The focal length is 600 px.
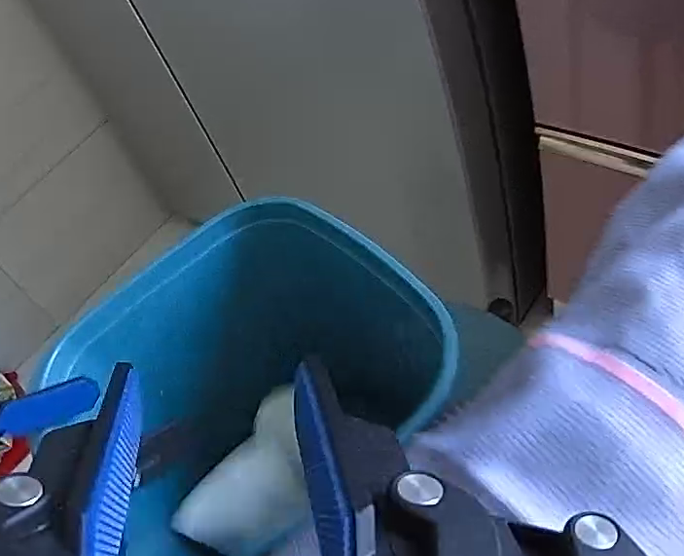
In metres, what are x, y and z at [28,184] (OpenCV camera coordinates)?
(-0.688, -0.204, 1.182)

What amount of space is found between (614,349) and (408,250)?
702 mm

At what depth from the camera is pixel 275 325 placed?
1.265 ft

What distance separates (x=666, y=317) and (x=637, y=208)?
65mm

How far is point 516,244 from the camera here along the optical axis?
0.803m

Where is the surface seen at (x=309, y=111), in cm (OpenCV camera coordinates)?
(-3.8, -21.3, 74.9)

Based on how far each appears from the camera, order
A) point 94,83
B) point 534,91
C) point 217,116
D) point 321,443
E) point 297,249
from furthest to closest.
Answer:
point 94,83 → point 217,116 → point 534,91 → point 297,249 → point 321,443

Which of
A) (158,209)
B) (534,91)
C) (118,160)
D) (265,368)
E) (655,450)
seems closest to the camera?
(655,450)

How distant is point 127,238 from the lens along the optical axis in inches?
56.50

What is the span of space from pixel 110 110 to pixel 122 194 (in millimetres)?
237

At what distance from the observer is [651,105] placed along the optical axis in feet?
1.718

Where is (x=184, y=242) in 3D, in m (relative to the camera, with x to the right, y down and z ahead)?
(-0.091, -0.020, 0.337)

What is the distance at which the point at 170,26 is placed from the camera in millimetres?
788

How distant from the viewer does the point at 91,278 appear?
1.400 metres

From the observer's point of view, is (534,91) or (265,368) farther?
(534,91)

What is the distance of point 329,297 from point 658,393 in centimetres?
22.2

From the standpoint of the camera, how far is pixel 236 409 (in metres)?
0.406

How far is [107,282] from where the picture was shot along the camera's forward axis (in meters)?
1.430

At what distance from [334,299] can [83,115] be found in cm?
111.4

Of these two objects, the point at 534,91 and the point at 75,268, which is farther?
the point at 75,268

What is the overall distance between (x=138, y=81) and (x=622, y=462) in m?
1.048

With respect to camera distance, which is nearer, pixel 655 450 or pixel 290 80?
pixel 655 450

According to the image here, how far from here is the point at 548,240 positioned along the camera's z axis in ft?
2.582
